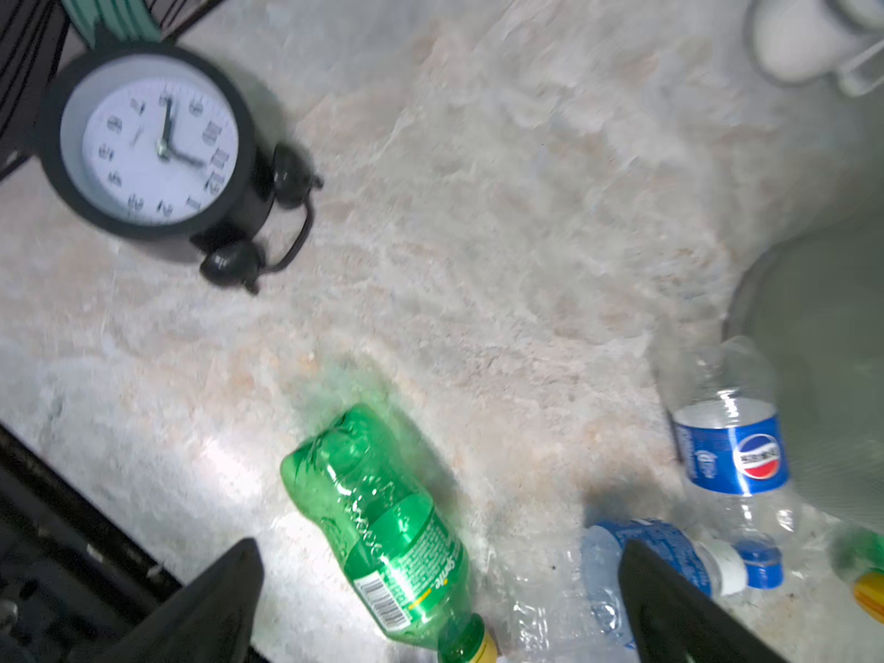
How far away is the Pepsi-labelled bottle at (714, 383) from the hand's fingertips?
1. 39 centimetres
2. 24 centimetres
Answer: 2
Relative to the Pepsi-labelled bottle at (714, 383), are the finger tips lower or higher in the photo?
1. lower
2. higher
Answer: 1
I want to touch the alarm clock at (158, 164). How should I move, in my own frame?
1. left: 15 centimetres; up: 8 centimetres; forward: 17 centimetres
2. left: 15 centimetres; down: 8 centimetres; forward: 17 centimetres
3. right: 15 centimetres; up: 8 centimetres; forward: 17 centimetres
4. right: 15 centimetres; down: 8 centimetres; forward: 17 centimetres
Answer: 1
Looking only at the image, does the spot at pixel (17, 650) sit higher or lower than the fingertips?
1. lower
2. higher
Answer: 1
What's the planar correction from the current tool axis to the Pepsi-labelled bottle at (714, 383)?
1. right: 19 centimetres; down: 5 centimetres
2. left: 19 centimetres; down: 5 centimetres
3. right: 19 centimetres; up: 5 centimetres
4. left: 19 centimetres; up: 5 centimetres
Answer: 1
